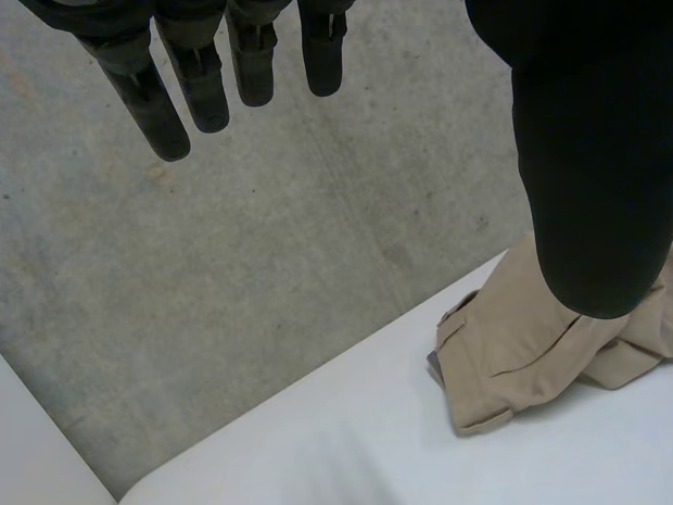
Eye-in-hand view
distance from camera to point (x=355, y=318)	0.757 metres
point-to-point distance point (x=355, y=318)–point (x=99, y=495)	0.479 metres
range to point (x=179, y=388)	0.688 metres
